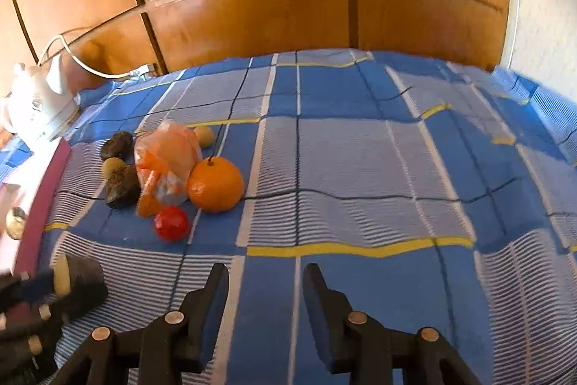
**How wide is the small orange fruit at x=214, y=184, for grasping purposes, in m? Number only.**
0.041

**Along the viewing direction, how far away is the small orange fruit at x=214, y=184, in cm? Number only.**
17.0

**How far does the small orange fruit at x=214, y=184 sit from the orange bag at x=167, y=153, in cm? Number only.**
4.1

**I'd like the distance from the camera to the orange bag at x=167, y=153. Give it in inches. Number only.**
6.5

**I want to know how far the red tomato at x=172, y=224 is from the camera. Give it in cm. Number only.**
16.4

